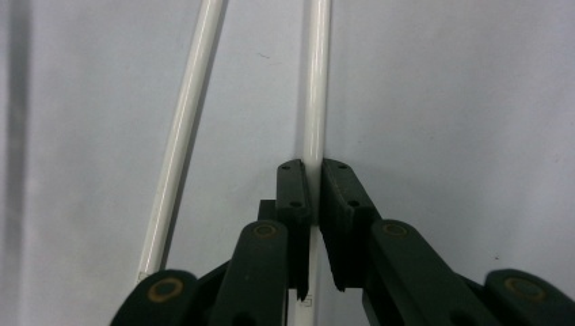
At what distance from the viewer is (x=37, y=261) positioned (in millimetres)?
118

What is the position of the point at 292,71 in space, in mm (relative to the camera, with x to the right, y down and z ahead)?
(2, -32, 101)

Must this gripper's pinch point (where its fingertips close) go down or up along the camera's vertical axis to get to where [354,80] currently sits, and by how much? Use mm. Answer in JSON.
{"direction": "up", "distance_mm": 36}

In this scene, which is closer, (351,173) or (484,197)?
(351,173)

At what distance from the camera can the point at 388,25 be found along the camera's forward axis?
0.097m

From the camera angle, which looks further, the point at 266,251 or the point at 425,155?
the point at 425,155

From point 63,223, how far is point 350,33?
0.423 ft

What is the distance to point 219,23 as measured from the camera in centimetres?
9.9

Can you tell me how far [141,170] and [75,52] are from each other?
0.153 feet

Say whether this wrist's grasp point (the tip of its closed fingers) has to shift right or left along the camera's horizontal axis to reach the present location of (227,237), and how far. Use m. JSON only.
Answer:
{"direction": "left", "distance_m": 0.033}

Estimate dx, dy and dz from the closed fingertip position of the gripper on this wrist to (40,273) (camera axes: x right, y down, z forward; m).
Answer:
(-0.110, 0.037, 0.005)

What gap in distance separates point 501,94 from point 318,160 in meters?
0.067

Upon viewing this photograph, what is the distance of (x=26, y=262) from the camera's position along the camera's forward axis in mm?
118

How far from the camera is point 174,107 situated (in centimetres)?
10.5

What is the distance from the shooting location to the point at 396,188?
0.352ft

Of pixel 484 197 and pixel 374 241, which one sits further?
pixel 484 197

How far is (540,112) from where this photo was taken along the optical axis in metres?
0.101

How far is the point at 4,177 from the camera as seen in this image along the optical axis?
0.365 feet

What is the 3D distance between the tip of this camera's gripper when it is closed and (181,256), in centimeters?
5.9

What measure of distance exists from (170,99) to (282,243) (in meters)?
0.069

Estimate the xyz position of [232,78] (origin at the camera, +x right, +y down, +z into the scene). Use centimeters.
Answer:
(-1.9, -3.0, 10.2)

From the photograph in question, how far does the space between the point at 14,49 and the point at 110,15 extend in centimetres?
3.7

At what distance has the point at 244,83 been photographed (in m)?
0.102

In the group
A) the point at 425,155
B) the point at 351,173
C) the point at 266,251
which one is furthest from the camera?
the point at 425,155

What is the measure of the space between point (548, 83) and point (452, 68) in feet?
0.109

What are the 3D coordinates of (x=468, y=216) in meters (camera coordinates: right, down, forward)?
(0.067, 0.020, 0.108)

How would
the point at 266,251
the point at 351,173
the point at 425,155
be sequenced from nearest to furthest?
the point at 266,251
the point at 351,173
the point at 425,155
